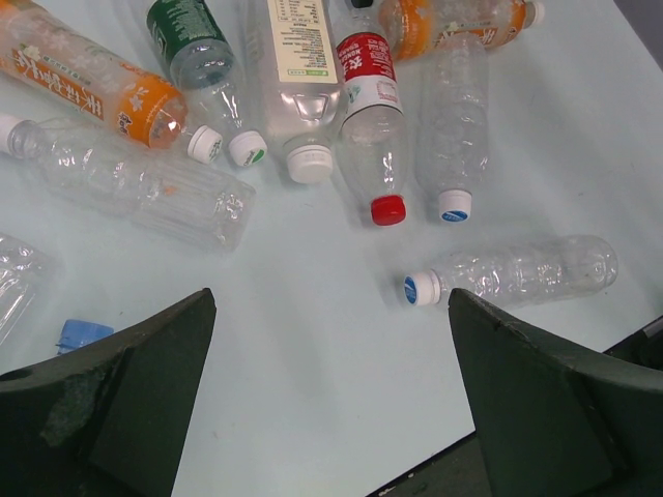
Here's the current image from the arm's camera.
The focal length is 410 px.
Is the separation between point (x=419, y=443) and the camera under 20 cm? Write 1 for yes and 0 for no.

0

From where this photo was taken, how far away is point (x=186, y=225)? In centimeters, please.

I'd estimate 32.7 cm.

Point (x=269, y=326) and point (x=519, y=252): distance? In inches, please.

I get 9.8 in.

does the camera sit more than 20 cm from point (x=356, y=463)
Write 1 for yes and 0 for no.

1

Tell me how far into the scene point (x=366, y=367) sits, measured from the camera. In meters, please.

Maybe 0.361 m.

